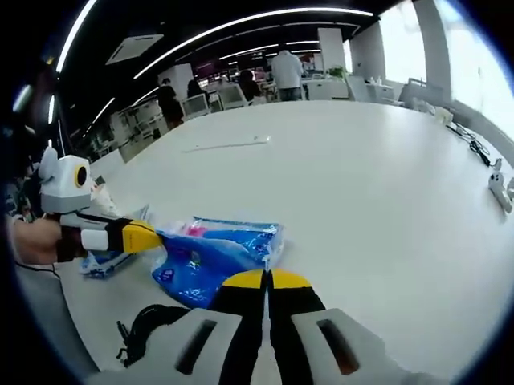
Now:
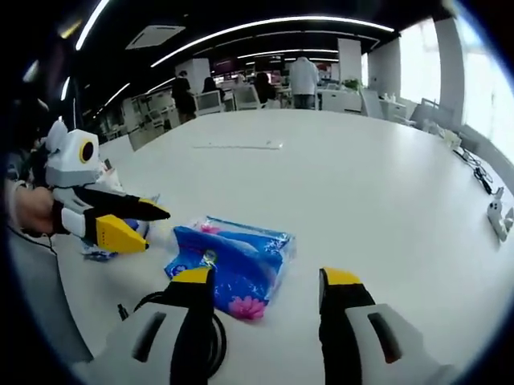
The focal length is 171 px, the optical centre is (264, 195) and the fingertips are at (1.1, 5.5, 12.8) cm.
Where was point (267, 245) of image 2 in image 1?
[253, 239]
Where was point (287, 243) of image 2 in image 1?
[274, 235]
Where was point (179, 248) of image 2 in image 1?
[167, 253]
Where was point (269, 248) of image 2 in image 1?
[254, 242]
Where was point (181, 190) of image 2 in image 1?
[169, 196]
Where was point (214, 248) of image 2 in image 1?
[197, 249]
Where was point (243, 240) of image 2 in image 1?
[227, 238]
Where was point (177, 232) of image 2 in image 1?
[164, 237]
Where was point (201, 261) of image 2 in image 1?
[188, 263]
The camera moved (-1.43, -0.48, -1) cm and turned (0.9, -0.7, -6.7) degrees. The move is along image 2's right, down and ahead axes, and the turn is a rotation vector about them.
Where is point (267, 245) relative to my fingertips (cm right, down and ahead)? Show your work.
Match in image 1: (253, 239)
Lens distortion: too large to triangulate
Estimated depth ≈ 16.6 cm
Right of the camera = (x − centre x) × depth / focal length = (267 − 264) × 16.6 / 171 = 0.3 cm
Down from the camera = (y − centre y) × depth / focal length = (245 − 195) × 16.6 / 171 = 4.9 cm
From the fingertips = (right, down, depth) − fingertips = (0.3, 4.9, 16.6) − (1.1, 5.5, 12.8) = (-0.8, -0.6, 3.8) cm
Would closing now pinch that exact spot? no
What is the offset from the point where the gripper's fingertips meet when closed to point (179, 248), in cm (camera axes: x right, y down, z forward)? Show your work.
Match in image 1: (167, 253)
Lens distortion: too large to triangulate
Estimated depth ≈ 18.0 cm
Right of the camera ≈ -10.3 cm
Down from the camera ≈ 6.4 cm
From the fingertips = (right, down, depth) − fingertips = (-10.3, 6.4, 18.0) − (1.1, 5.5, 12.8) = (-11.4, 0.9, 5.2) cm
Would closing now pinch that exact spot? no
